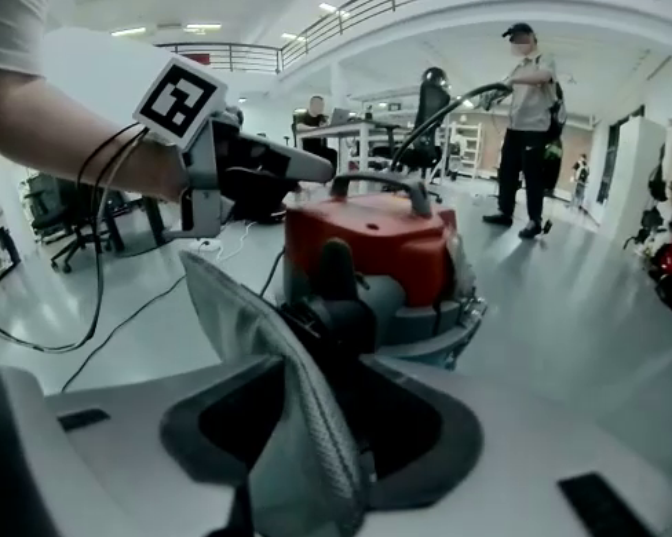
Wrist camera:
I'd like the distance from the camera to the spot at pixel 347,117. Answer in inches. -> 83.8 inches
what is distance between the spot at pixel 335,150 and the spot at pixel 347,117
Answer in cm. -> 56.2 centimeters
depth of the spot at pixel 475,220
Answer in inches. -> 62.6 inches
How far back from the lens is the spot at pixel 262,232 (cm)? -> 134.6 centimeters
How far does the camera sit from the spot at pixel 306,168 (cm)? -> 20.1 centimeters
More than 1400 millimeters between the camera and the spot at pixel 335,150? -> yep
